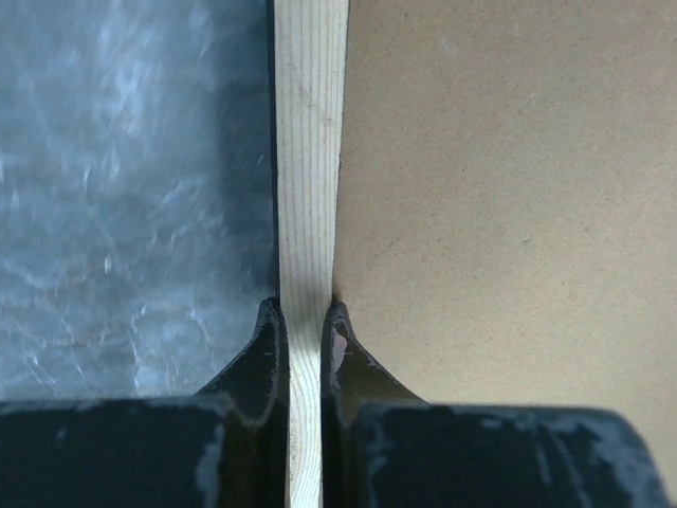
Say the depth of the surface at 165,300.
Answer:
Looks like 14.6 centimeters.
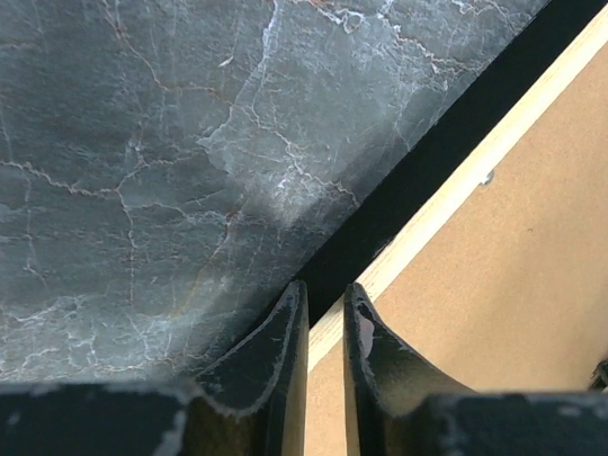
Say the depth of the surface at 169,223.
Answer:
Looks like 12.9 centimeters.
